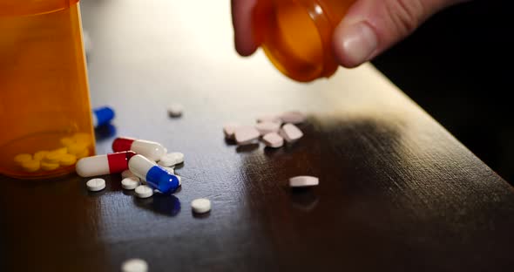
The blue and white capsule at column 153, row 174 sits 29.6 centimetres from the camera.
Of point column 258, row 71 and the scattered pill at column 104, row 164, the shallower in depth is the scattered pill at column 104, row 164.
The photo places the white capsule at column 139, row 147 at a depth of 32.2 centimetres.
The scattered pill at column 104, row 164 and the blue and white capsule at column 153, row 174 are 2.2 centimetres apart.
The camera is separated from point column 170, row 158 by 31.6 centimetres.
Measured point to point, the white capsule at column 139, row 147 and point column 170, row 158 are 1.3 centimetres apart.
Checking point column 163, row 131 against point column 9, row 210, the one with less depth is point column 9, row 210.
